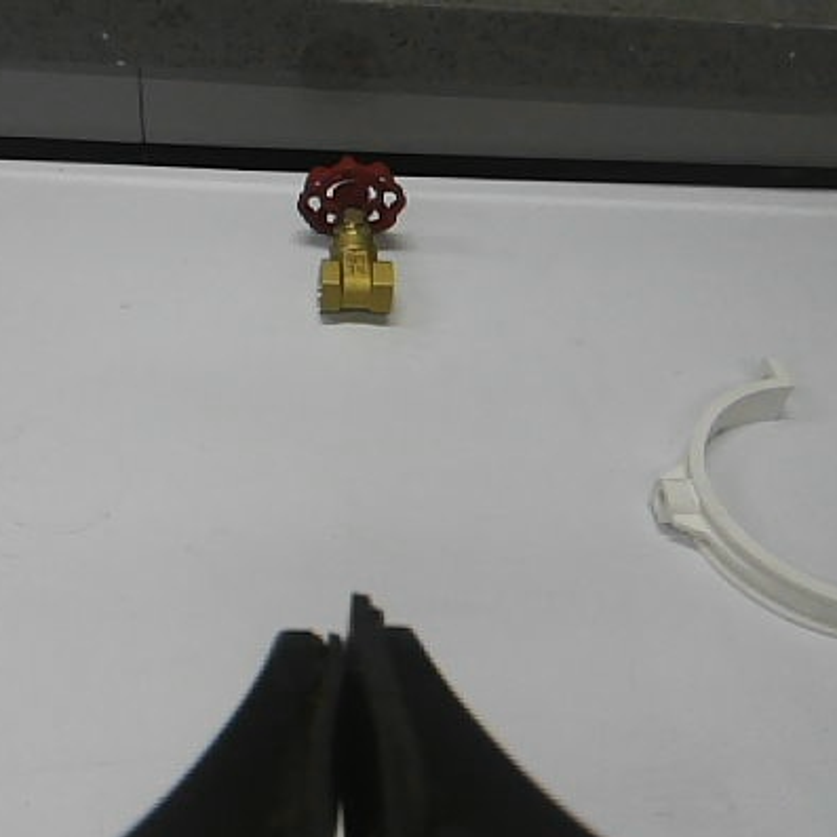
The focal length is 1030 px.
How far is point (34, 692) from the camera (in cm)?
34.5
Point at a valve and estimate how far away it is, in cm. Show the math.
Location: (351, 201)
Endpoints: (347, 309), (353, 158)
Size in pixels = sqrt((353 - 347)^2 + (309 - 158)^2) = 151 px
Physical size: about 7.4 cm
Depth = focal length * physical size / size in pixels = 1030 * 7.4 / 151 = 50.5 cm
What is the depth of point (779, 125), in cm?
56.4
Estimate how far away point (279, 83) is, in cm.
53.8
